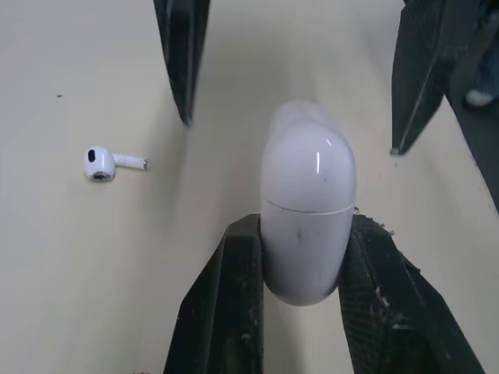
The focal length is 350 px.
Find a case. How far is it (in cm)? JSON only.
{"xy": [307, 206], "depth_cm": 6.8}
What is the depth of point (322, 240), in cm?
7.1
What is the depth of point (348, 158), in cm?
7.0
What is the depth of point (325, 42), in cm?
29.0
